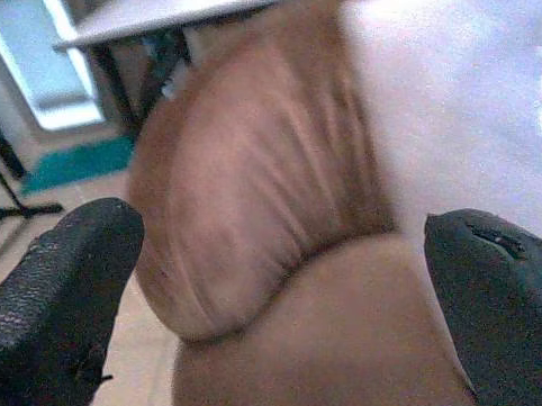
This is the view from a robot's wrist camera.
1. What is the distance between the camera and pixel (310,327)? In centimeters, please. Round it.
62 centimeters
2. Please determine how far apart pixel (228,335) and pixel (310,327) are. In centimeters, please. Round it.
12 centimeters
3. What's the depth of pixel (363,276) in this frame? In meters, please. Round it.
0.68 meters
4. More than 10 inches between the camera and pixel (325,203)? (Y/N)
Y
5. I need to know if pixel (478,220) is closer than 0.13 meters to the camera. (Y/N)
Y
